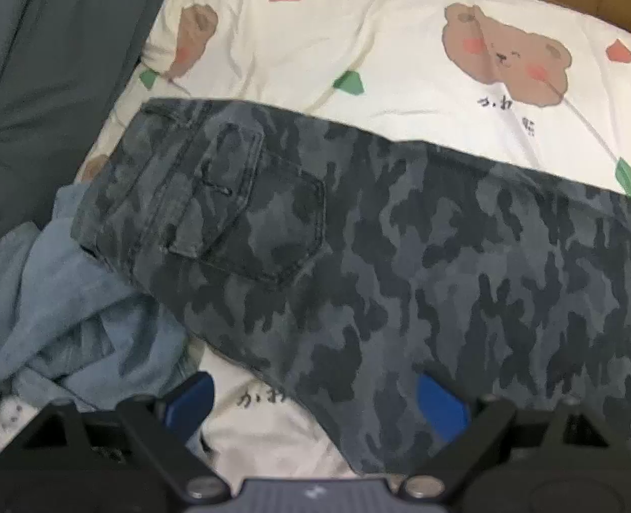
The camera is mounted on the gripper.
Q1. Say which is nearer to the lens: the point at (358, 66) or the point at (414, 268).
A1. the point at (414, 268)

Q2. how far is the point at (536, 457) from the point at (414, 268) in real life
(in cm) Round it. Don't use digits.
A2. twenty-seven centimetres

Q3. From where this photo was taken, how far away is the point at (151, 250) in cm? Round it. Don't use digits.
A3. thirty-three centimetres

